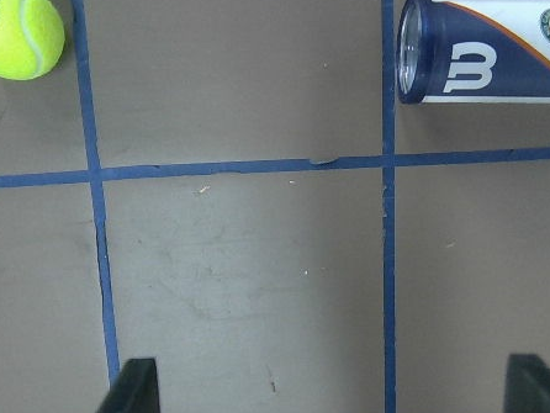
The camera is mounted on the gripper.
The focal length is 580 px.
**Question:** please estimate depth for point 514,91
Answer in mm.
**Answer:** About 406 mm.

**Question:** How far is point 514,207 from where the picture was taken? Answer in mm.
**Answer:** About 480 mm.

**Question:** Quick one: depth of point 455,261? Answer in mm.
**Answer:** About 488 mm.

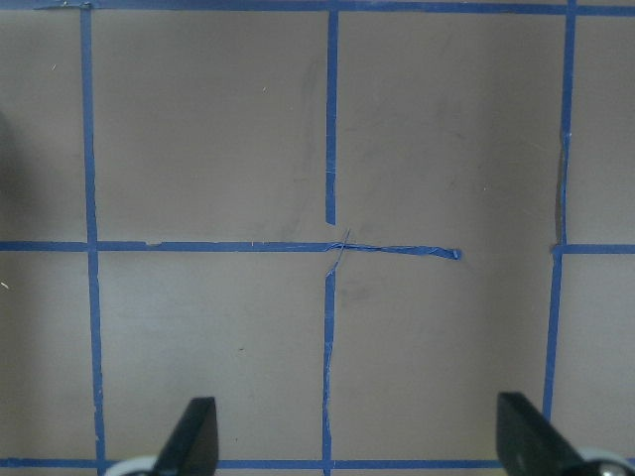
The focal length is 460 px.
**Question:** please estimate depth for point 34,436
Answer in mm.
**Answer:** About 493 mm.

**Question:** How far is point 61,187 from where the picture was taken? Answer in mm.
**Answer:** About 468 mm.

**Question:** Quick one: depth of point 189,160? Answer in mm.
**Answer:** About 467 mm.

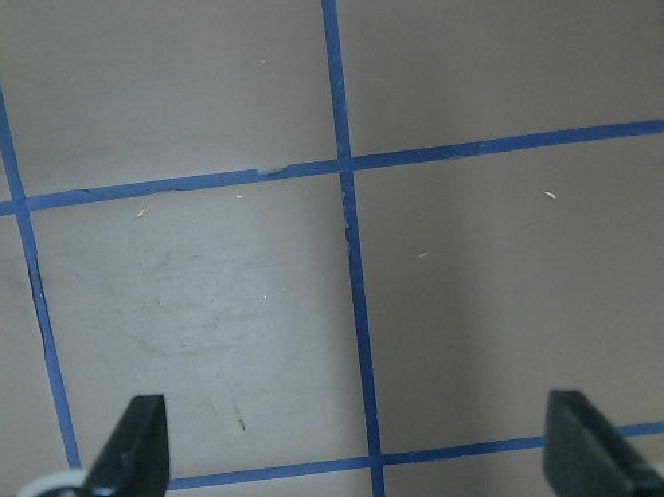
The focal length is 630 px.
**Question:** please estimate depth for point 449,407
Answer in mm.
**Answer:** About 505 mm.

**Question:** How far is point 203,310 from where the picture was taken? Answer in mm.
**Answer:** About 480 mm.

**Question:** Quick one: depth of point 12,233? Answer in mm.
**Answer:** About 461 mm.

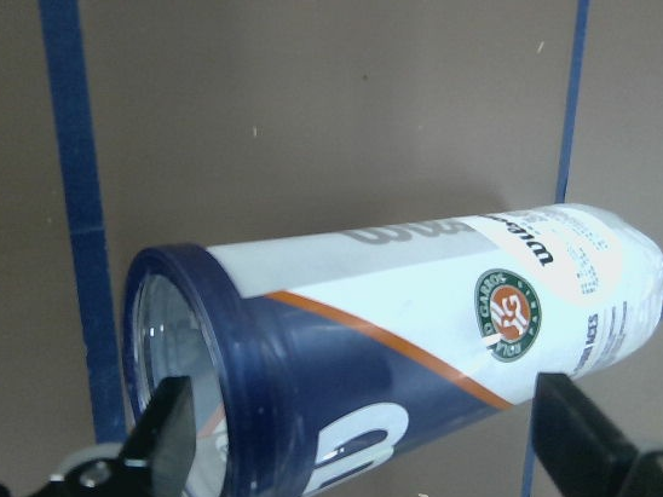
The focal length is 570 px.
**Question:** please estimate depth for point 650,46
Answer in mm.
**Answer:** About 327 mm.

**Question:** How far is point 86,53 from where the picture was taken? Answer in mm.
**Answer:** About 155 mm.

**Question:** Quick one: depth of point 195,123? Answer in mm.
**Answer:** About 178 mm.

